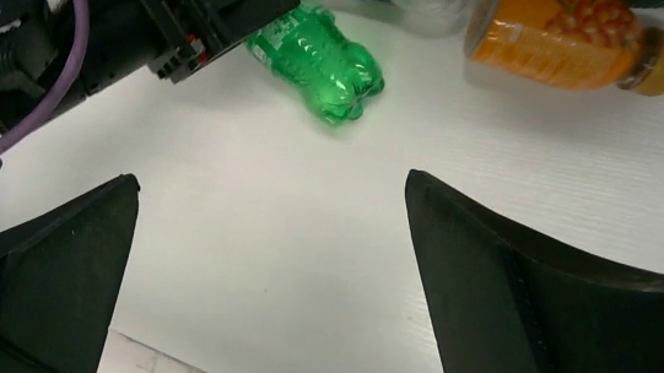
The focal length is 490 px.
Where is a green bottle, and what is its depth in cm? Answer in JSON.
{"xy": [317, 61], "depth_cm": 33.9}
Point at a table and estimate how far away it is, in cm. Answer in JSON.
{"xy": [275, 288], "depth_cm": 41.1}
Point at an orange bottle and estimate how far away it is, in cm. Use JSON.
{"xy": [562, 31], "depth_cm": 27.0}
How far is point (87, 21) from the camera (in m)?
0.258
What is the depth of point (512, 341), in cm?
8.0
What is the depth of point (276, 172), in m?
0.411
